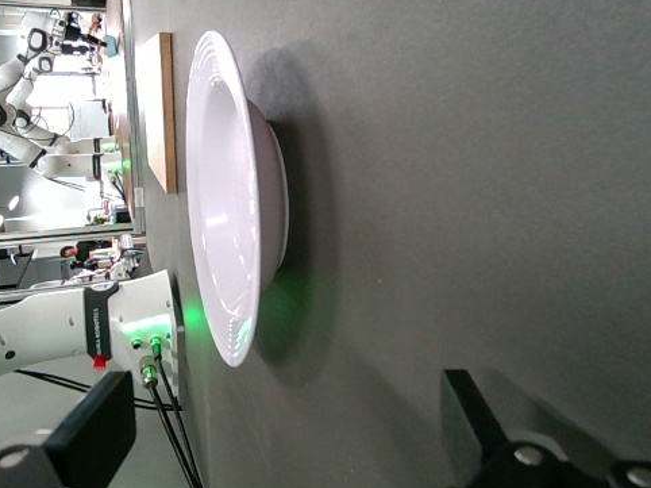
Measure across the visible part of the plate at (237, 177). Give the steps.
True size ≈ 16.8 cm
Opposite edges: (224, 40), (249, 345)
Size in pixels = √((249 - 224)² + (345 - 40)²) = 306 px
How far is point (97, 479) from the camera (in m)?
0.128
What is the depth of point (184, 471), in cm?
76.8
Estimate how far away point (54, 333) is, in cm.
81.1
